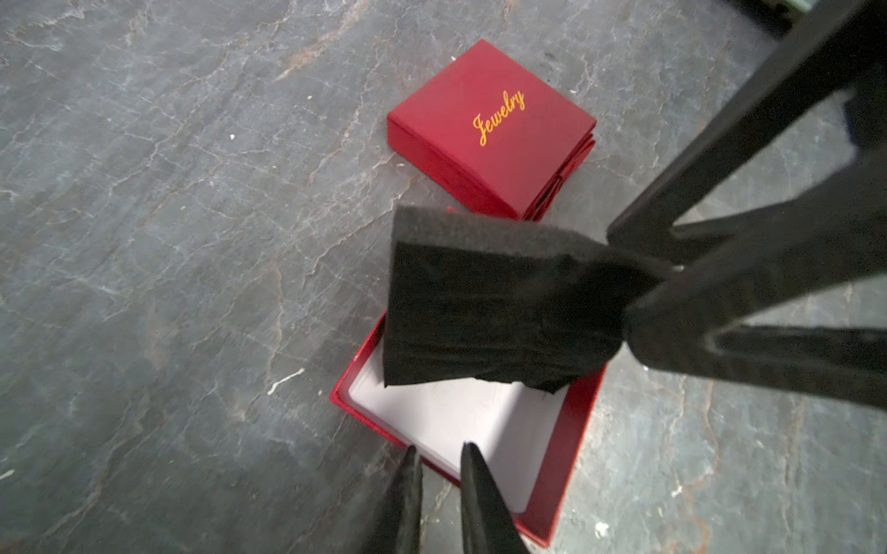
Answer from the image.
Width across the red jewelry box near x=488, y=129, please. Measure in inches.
Close to 3.5 in.
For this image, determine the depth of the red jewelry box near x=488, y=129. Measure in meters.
That's 0.161 m.
